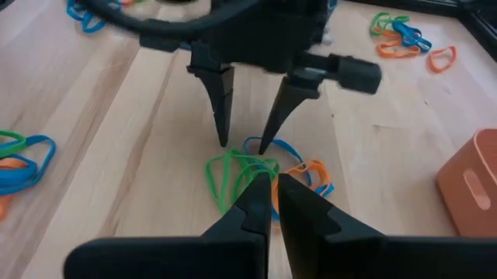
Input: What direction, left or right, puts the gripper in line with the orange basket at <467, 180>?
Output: Right.
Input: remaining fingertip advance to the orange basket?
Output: 85 mm.
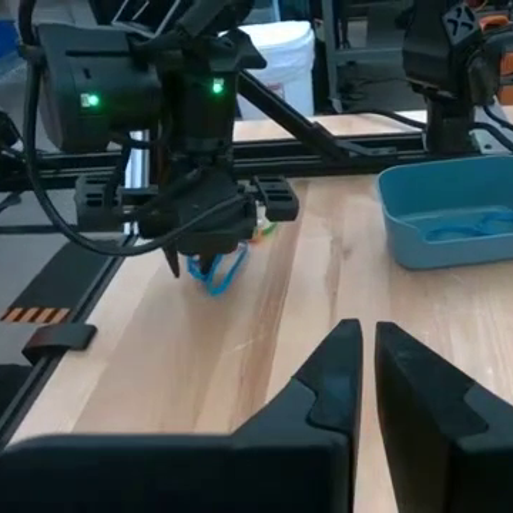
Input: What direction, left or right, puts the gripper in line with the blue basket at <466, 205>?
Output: Right.
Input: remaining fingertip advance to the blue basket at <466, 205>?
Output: 378 mm.
